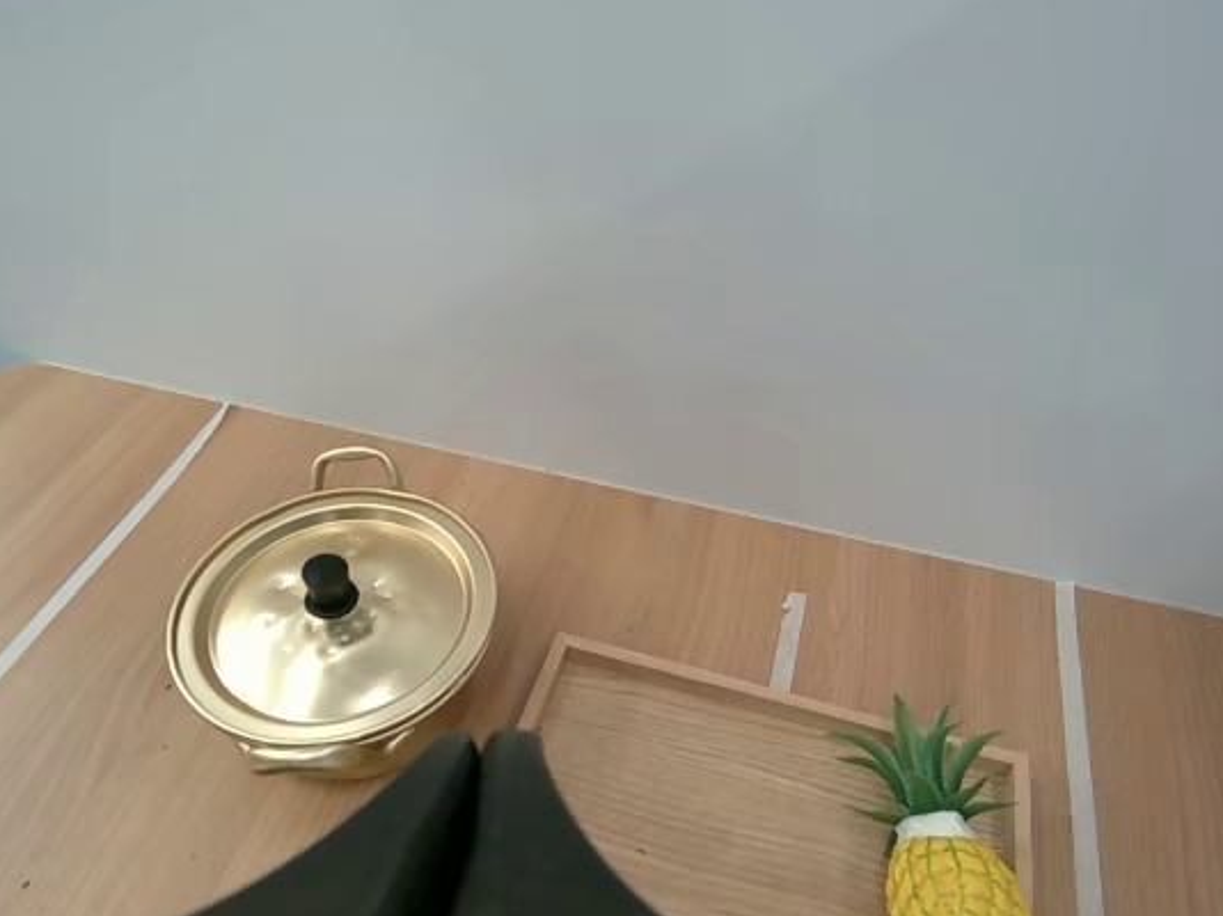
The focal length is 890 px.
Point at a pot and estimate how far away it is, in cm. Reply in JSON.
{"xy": [328, 630], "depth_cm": 44.8}
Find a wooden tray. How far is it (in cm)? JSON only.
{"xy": [708, 786], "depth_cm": 46.5}
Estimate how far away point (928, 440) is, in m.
0.52
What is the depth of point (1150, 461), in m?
0.49
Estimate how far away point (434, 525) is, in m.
0.50
